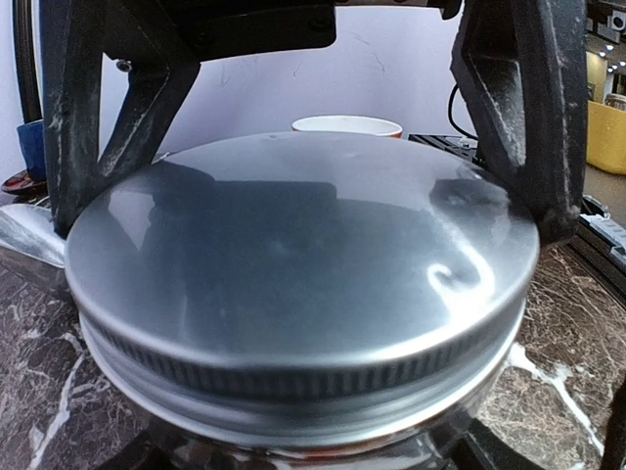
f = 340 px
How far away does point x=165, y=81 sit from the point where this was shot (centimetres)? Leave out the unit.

8.8

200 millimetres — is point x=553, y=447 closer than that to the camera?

yes

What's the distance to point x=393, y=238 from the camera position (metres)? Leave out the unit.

0.048

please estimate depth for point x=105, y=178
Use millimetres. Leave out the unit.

65

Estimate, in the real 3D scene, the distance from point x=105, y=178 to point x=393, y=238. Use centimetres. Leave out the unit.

6.1

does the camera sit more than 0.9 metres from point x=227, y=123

no

